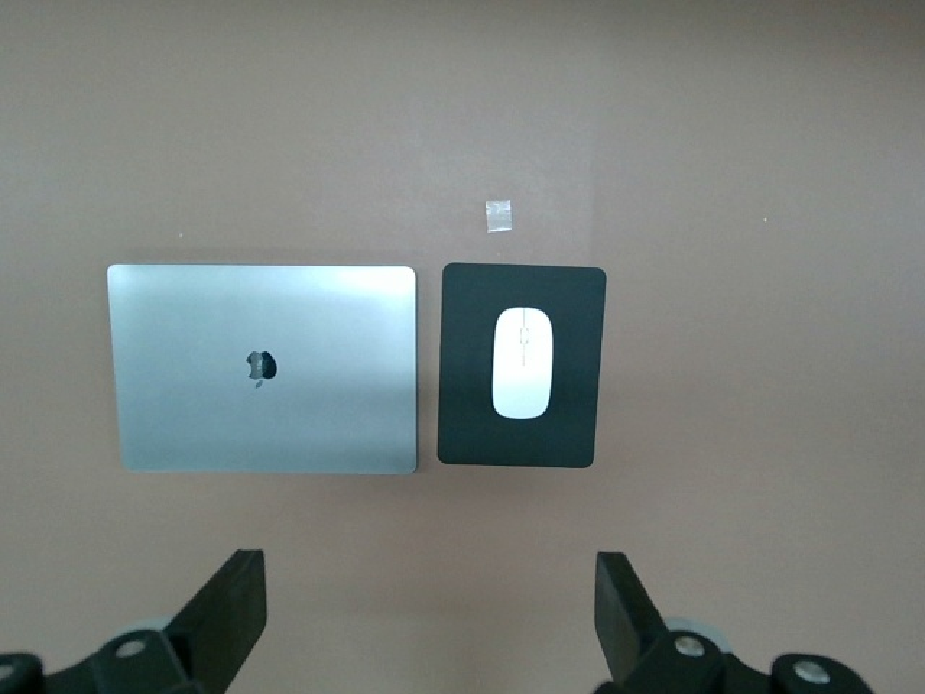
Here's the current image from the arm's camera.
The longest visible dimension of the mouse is 5 in.
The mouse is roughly 2 in across.
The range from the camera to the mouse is 22 in.
